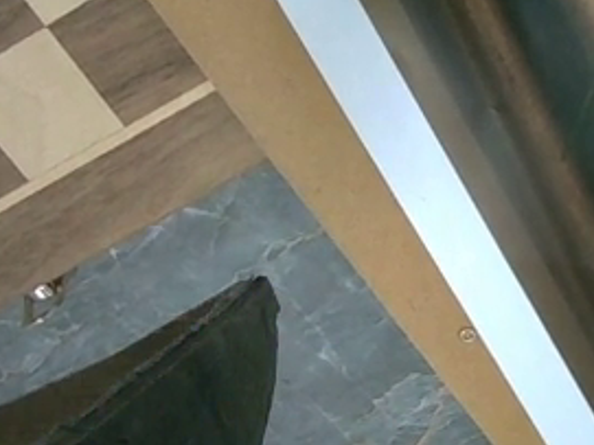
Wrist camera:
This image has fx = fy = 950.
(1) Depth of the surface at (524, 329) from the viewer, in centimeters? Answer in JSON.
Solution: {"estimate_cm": 26.2}
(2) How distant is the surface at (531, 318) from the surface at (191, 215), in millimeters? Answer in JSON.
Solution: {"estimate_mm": 104}
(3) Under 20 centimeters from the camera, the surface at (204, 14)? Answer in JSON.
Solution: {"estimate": false}
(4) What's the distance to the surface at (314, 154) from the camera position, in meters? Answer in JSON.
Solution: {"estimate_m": 0.247}
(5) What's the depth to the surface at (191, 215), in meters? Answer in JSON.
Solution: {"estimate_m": 0.294}
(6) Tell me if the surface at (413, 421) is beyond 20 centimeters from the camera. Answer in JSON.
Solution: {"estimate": true}
